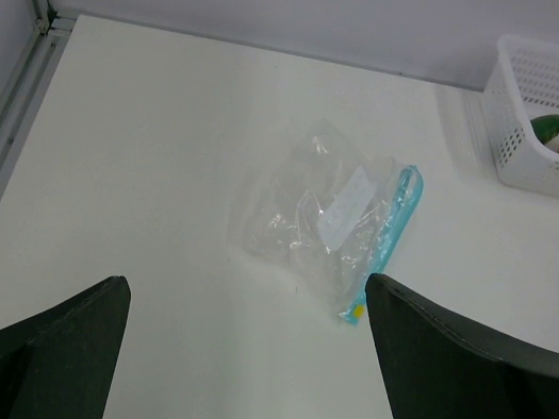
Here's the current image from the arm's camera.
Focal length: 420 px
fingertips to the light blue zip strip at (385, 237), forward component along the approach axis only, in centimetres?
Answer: I'd say 24.4 centimetres.
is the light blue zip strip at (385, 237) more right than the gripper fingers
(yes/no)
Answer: yes
